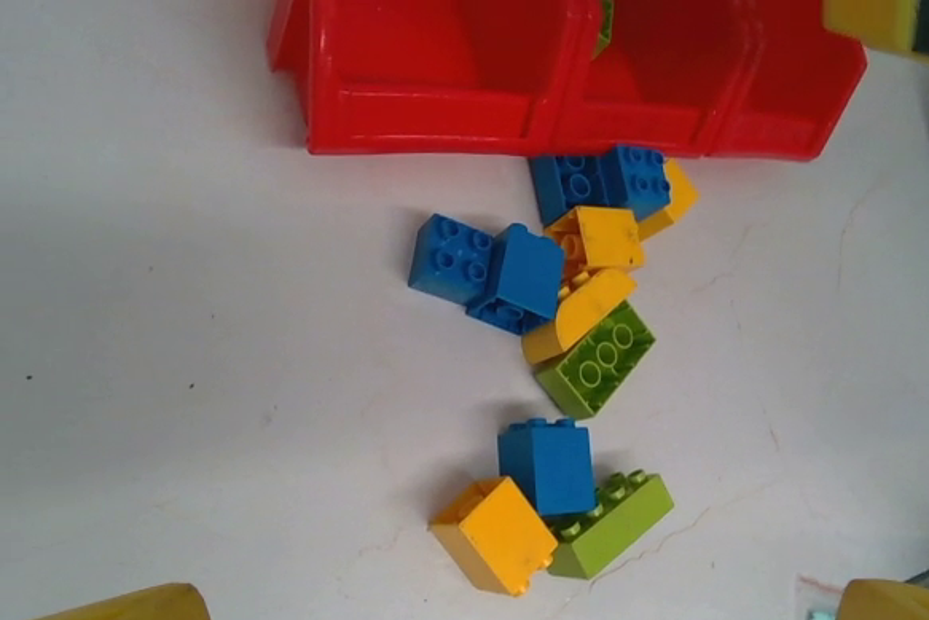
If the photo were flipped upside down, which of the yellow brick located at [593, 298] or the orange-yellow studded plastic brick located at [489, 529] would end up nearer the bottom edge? The yellow brick
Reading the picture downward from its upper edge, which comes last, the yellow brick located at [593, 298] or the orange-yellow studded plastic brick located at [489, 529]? The orange-yellow studded plastic brick
